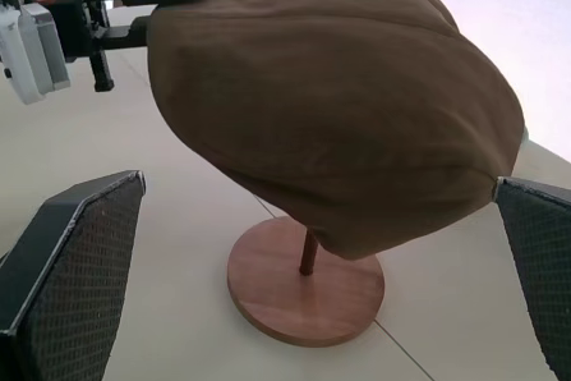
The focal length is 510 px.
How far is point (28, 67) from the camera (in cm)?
29.6
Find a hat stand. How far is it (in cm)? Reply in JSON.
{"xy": [311, 298], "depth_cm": 43.6}
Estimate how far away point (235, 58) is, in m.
0.279
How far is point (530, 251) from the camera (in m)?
0.090
